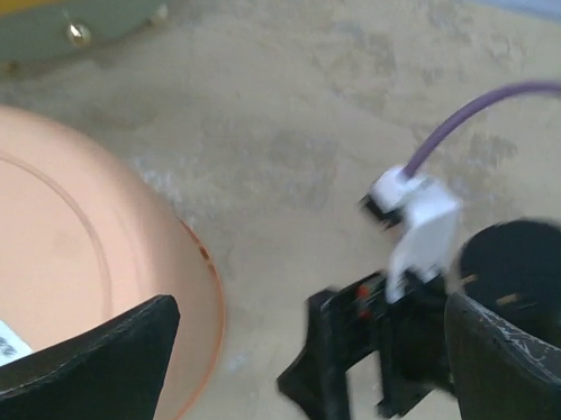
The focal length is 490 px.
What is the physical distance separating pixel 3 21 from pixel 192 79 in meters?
0.165

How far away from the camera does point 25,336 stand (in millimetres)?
235

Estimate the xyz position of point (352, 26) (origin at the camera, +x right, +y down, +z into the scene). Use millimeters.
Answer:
(83, -209, 549)

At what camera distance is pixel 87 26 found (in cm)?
46.0

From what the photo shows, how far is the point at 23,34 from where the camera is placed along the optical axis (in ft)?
1.440

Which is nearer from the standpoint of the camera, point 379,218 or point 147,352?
point 147,352

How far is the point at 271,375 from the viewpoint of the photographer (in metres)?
0.455

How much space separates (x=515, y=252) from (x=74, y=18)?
16.21 inches

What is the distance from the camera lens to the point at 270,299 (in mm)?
471

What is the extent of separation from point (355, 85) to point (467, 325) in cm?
44.6

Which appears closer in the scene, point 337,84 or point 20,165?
point 20,165

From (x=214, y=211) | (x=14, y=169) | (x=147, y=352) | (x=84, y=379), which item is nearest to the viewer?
(x=84, y=379)

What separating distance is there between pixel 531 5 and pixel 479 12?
0.239 feet

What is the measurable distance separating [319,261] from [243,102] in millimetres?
183

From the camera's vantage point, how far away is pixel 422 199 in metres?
0.285

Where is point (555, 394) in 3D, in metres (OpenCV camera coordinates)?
(0.044, 0.030, 0.072)

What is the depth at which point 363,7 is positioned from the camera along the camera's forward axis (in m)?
0.557

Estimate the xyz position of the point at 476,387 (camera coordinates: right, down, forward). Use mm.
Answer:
(47, 43, 110)

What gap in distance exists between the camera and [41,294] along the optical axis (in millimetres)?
238

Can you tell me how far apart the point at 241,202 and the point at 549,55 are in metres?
0.419

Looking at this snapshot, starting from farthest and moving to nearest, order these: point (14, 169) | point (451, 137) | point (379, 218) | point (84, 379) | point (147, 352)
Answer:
point (451, 137), point (379, 218), point (14, 169), point (147, 352), point (84, 379)

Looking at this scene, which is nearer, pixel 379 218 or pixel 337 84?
pixel 379 218

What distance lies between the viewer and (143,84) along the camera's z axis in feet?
1.679
